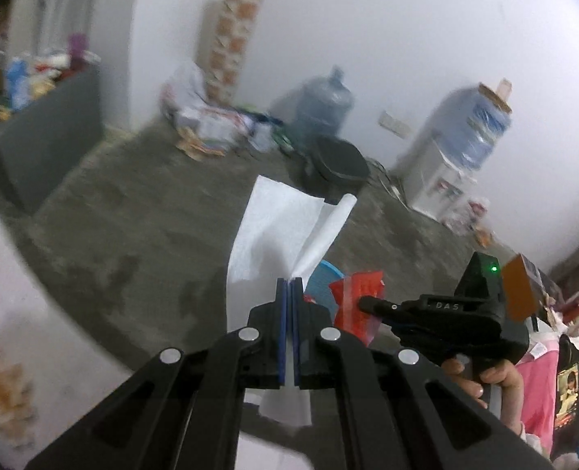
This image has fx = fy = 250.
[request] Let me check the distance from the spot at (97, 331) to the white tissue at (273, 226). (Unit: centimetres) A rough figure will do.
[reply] approx. 70 cm
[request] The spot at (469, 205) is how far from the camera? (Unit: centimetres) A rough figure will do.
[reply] approx. 131 cm
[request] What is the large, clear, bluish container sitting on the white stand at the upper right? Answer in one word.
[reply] Jug
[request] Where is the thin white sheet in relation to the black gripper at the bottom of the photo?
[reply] The thin white sheet is between the fingers of the black gripper.
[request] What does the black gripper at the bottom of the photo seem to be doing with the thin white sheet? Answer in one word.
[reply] Holding
